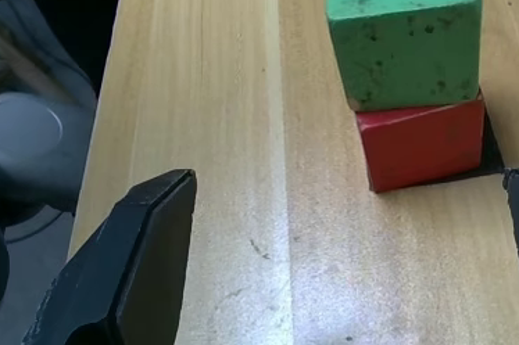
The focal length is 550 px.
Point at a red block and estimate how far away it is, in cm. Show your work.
Location: (414, 146)
Opposite edges: (365, 153), (481, 134)
Apparent size = sqrt((481 - 365)^2 + (153 - 134)^2) = 118 px
Actual size ≈ 3.9 cm
Distance = focal length * actual size / apparent size = 550 * 3.9 / 118 = 18.2 cm
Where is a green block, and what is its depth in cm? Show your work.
Location: (404, 4)
Opposite edges: (329, 27), (481, 1)
Apparent size = sqrt((481 - 329)^2 + (27 - 1)^2) = 154 px
Actual size ≈ 3.9 cm
Distance = focal length * actual size / apparent size = 550 * 3.9 / 154 = 13.9 cm
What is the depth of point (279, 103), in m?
0.236
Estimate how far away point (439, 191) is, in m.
0.197
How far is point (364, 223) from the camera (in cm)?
19.6
